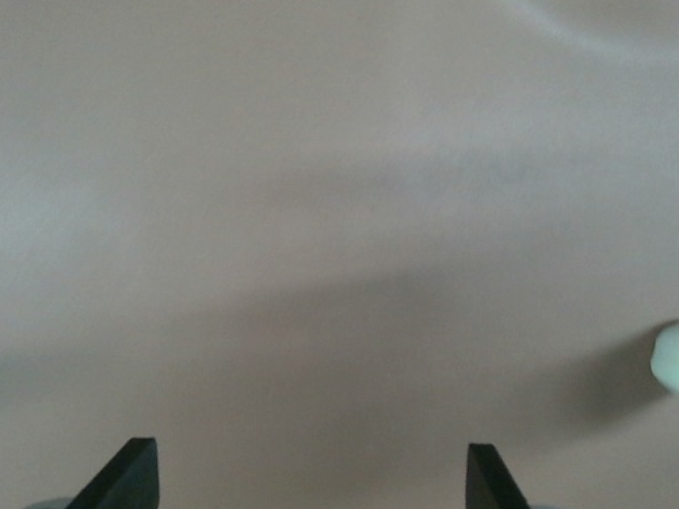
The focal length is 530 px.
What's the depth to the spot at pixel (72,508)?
Approx. 11.5 cm
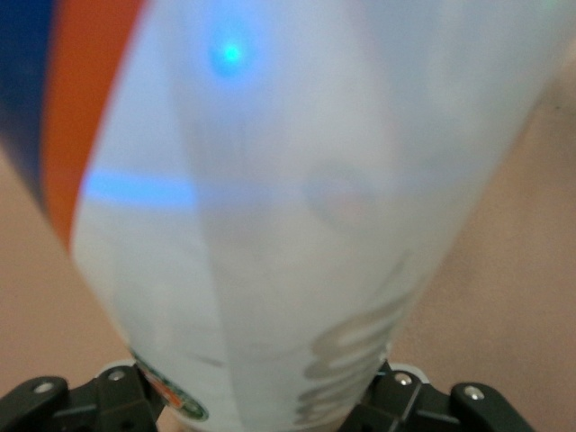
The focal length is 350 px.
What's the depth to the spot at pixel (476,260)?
Approx. 23.9 cm
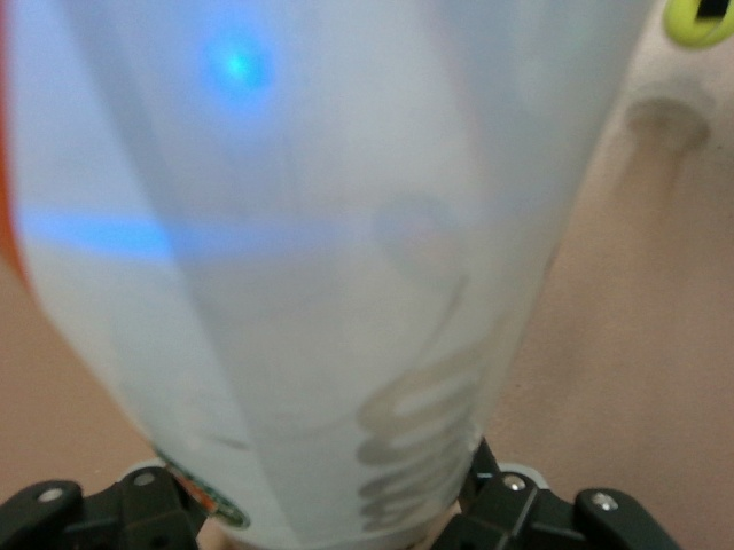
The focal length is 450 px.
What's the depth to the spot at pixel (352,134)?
Approx. 19.0 cm
